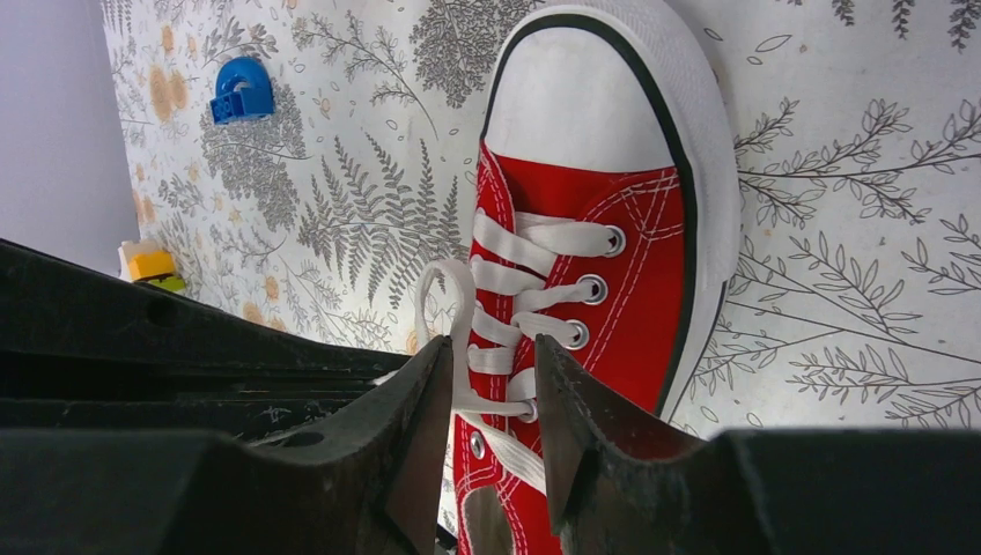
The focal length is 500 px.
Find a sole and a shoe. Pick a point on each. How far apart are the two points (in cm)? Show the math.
Sole: pixel (642, 28), depth ≈ 13.3 cm
Shoe: pixel (604, 251), depth ≈ 15.0 cm
Difference across the image ≈ 5.9 cm
Depth difference = 15.0 - 13.3 = 1.7 cm
Straight-line distance = sqrt(difference across the image^2 + depth difference^2) = sqrt(5.9^2 + 1.7^2) = 6.1 cm
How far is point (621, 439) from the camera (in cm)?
7.2
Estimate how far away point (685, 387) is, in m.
0.17
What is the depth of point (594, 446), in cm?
7.0
